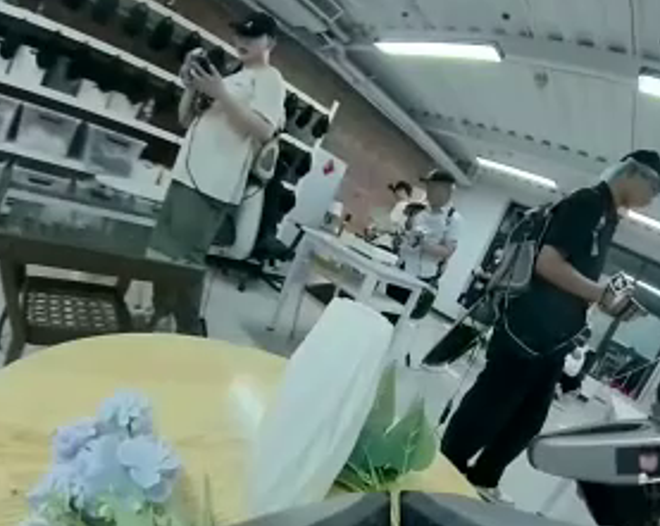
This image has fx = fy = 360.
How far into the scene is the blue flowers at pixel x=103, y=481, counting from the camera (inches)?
Approx. 6.9 in.
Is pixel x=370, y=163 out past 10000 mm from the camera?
No.
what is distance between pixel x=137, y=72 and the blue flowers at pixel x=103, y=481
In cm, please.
Approx. 311.9 cm.
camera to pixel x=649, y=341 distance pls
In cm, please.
Approx. 380.4 cm.
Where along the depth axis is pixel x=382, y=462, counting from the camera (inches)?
Approx. 13.2 in.
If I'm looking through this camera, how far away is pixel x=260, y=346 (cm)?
Approx. 230.7 cm.
